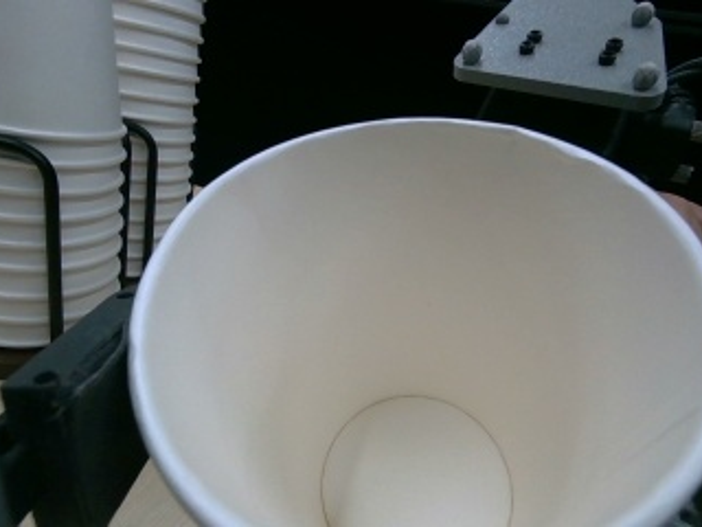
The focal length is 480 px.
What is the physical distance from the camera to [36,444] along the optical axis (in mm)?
61

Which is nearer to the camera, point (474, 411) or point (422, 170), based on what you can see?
point (422, 170)

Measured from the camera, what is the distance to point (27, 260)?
0.797 ft

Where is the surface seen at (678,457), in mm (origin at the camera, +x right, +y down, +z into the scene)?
(35, 21, 51)

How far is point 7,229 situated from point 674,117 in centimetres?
28.6

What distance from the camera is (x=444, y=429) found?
133mm

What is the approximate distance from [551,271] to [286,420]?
68 mm

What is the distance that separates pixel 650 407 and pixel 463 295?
1.89 inches

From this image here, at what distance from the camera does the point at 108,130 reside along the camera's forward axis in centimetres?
25.3

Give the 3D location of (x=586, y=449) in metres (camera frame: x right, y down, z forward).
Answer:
(0.039, 0.031, 0.079)

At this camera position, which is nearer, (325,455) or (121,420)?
(121,420)

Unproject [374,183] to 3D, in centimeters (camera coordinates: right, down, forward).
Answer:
(0.5, -1.7, 10.1)

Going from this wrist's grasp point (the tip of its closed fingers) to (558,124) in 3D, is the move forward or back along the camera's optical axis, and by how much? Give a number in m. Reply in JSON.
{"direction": "forward", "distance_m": 0.034}

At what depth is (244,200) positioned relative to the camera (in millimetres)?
89

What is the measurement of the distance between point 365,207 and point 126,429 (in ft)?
0.200

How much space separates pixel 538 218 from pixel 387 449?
0.270 feet

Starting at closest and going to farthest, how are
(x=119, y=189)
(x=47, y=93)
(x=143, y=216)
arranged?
(x=47, y=93)
(x=119, y=189)
(x=143, y=216)

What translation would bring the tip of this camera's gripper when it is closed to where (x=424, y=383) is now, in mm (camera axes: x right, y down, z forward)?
(12, 26, 21)

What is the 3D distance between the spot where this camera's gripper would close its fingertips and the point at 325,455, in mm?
57

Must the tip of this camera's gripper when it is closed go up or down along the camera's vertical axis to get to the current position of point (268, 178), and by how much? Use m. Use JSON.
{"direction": "up", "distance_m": 0.024}

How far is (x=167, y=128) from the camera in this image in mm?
329

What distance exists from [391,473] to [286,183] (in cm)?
8.7

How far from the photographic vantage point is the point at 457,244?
4.07 inches

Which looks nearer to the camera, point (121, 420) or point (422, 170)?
point (121, 420)

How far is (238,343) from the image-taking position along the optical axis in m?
0.093

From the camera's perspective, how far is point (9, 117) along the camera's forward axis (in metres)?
0.220

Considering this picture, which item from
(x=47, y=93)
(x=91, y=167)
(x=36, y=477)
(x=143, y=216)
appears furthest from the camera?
(x=143, y=216)
